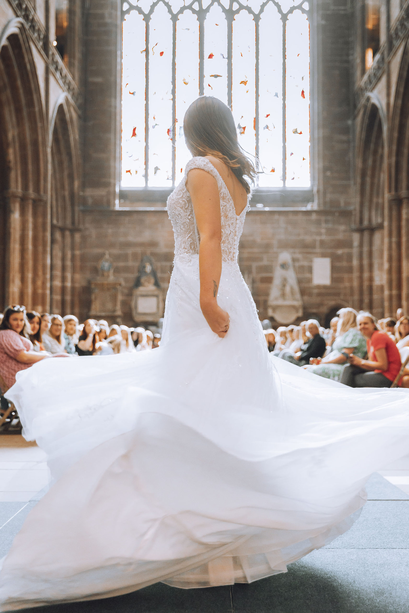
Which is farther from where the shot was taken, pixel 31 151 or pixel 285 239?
pixel 285 239

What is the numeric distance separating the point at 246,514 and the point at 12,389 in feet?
3.05

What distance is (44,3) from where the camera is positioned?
13133 mm

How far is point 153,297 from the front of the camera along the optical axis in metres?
16.3

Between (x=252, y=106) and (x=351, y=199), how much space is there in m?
3.91

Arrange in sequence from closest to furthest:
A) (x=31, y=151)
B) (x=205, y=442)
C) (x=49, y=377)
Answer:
(x=205, y=442) < (x=49, y=377) < (x=31, y=151)

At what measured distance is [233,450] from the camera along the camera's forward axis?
173 centimetres

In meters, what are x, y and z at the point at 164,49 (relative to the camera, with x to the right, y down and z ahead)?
(-1.17, -7.44, 17.27)

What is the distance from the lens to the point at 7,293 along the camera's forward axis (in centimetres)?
1259

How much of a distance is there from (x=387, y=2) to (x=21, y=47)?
333 inches

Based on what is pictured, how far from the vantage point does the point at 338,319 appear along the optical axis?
24.0ft

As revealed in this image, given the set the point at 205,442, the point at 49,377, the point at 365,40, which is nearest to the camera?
the point at 205,442

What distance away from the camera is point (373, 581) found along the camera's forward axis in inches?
82.1

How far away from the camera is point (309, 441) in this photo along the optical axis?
6.13ft

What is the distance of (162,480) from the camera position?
171 centimetres

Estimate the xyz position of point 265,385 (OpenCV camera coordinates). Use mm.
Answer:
(200, 260, 1964)

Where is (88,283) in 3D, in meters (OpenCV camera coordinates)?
(-3.25, -0.64, 16.70)

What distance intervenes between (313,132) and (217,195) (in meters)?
16.5

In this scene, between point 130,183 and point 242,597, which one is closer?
point 242,597

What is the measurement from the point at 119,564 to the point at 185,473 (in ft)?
1.00

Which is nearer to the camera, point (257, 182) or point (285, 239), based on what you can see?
point (257, 182)

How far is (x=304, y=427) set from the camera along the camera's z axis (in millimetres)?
1942

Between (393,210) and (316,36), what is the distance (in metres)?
6.58
